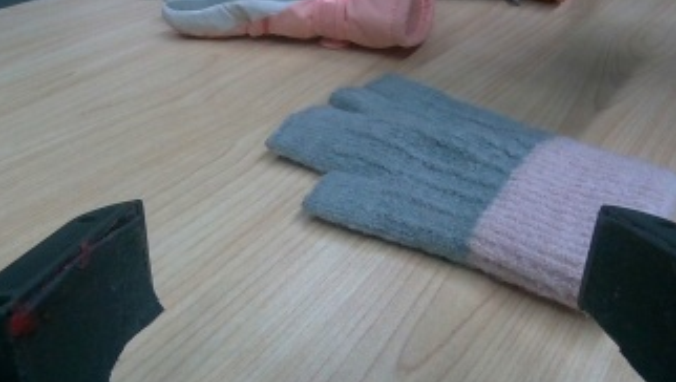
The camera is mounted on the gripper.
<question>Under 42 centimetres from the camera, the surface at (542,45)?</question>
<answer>Yep</answer>
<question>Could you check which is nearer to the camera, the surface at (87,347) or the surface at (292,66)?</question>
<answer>The surface at (87,347)</answer>
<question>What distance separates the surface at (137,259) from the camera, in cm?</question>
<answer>8.4 centimetres</answer>
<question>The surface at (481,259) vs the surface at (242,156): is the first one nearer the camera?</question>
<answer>Yep</answer>
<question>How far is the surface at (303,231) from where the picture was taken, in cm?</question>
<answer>17.9 centimetres</answer>
